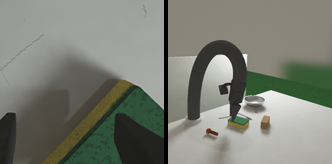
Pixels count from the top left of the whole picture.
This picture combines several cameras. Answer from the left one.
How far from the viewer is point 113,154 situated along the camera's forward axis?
0.190 metres

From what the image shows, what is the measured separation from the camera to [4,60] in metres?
0.201

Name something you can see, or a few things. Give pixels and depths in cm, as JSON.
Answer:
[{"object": "sponge", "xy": [96, 156], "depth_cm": 18.9}]

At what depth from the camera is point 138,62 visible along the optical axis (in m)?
0.215

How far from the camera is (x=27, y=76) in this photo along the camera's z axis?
20.4 cm
